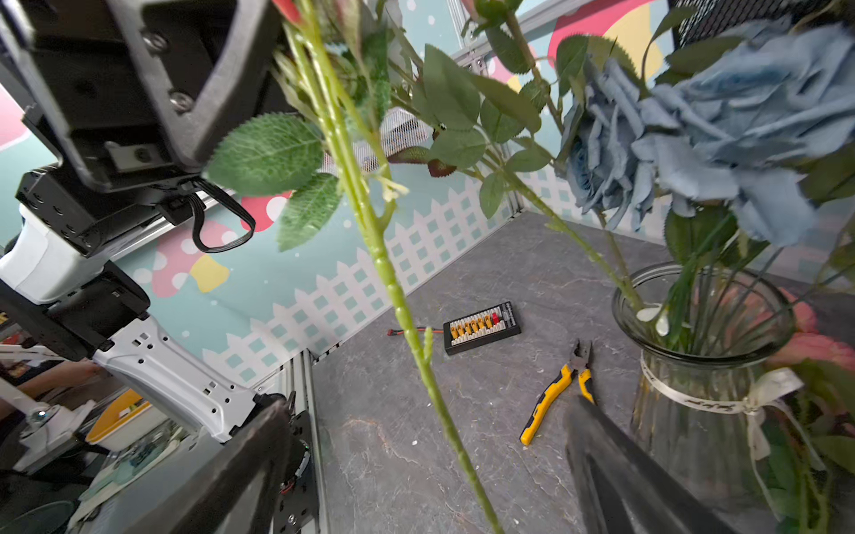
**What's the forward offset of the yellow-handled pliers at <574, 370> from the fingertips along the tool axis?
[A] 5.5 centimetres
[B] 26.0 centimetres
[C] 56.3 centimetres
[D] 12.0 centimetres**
[B]

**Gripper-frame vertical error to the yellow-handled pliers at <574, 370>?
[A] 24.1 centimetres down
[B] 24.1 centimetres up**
[A]

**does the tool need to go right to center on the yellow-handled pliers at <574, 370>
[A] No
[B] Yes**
[B]

